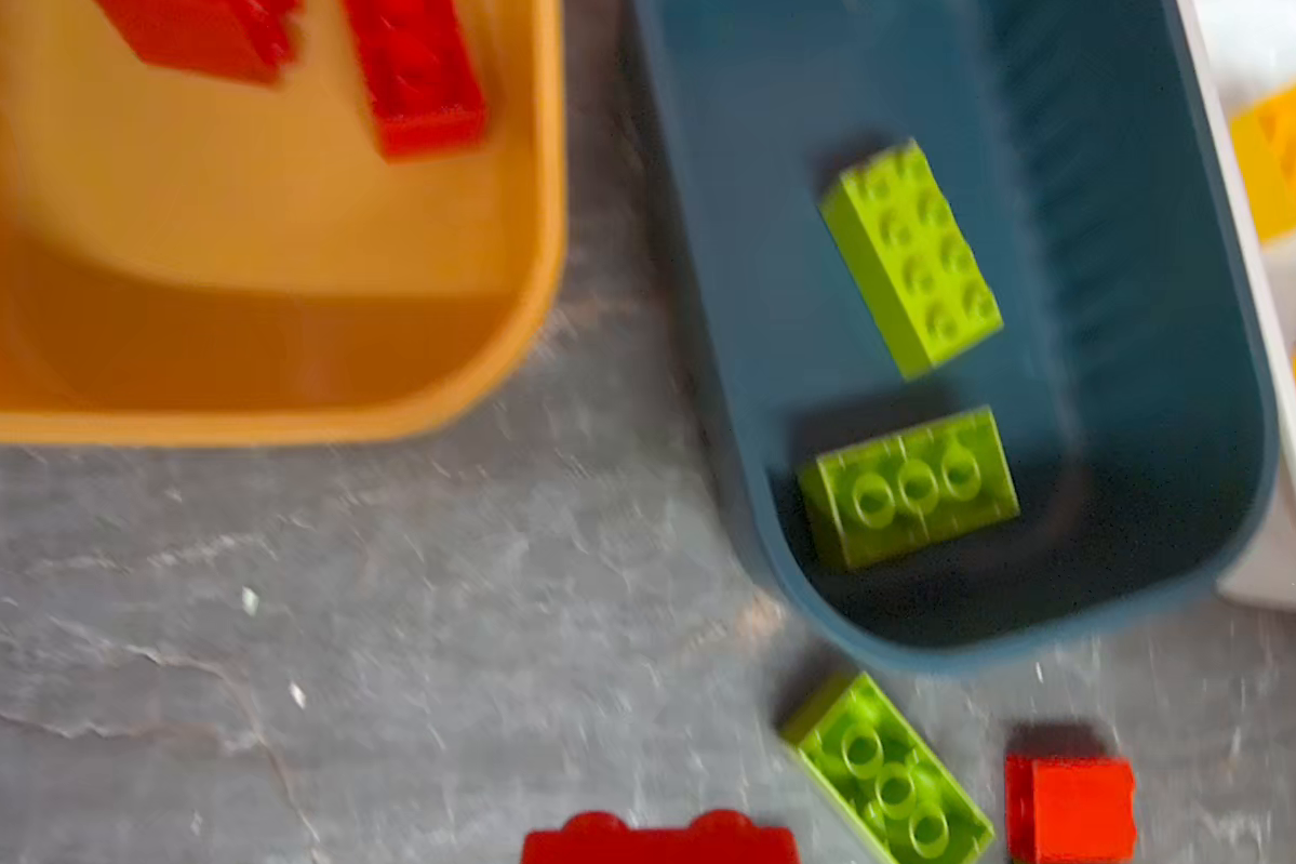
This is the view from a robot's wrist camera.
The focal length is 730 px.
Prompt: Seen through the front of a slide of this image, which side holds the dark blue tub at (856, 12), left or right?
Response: right

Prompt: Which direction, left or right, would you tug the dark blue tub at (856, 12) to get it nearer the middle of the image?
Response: left

